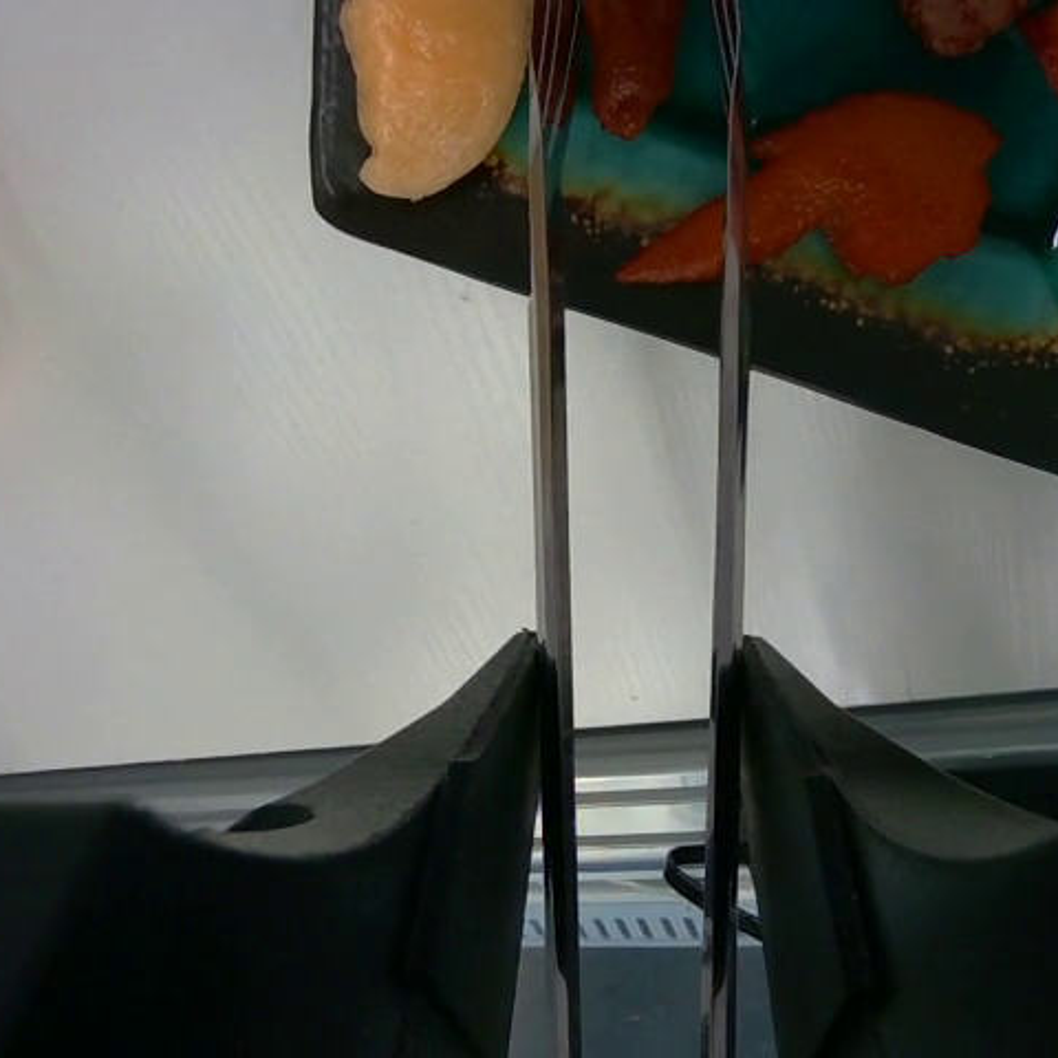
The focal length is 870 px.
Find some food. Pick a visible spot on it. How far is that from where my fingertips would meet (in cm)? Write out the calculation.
Where the fingertips would meet: at (637, 651), depth ≈ 14.9 cm
Food: at (441, 65), depth ≈ 17.3 cm
Ahead = object depth − fingertip depth = 17.3 − 14.9 = 2.4 cm
Right of the fingertips ≈ -4.0 cm
Down from the fingertips ≈ -11.5 cm
Straight-line distance = √(ahead² + right² + down²) = √(2.4² + (-4.0)² + (-11.5)²) = 12.4 cm
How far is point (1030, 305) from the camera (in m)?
0.20
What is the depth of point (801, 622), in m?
0.29
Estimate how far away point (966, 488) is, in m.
0.25
